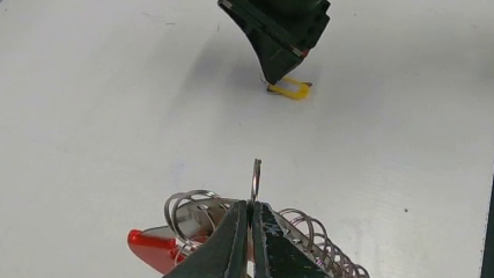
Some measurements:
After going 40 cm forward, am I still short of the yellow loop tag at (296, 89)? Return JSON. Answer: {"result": false}
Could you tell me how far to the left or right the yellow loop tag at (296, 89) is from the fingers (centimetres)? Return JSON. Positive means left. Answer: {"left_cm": -4.9}
